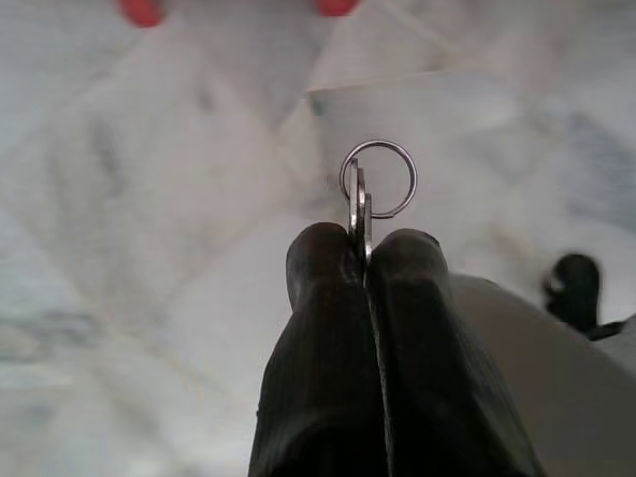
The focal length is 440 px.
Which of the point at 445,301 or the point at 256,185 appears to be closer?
the point at 445,301

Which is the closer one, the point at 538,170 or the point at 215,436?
the point at 538,170

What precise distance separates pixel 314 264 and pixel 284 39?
61.6 centimetres

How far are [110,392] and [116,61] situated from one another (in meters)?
0.521

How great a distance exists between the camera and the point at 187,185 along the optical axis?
0.655m

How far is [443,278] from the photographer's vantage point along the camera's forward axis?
79mm

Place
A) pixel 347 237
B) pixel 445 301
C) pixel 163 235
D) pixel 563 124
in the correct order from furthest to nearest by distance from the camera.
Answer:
pixel 163 235, pixel 563 124, pixel 347 237, pixel 445 301

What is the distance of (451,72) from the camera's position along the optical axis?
0.597m

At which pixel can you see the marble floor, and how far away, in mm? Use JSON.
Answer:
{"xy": [112, 247], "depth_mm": 680}

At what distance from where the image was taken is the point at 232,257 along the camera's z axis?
65.3 centimetres

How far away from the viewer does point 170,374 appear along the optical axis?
68.3cm

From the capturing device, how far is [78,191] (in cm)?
68.8

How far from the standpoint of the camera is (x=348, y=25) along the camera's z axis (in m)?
0.611

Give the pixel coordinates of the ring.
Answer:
(380, 178)

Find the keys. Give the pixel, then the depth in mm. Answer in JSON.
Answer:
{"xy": [360, 199], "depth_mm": 104}

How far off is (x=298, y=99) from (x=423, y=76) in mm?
179

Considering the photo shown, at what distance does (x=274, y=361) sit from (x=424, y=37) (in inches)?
24.86

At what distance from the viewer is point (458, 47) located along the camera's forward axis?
596 millimetres

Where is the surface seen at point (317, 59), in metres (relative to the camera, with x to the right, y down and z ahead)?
(-0.001, -0.255, 0.619)

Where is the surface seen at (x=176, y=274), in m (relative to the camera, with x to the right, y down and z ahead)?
(-0.213, 0.055, 0.667)
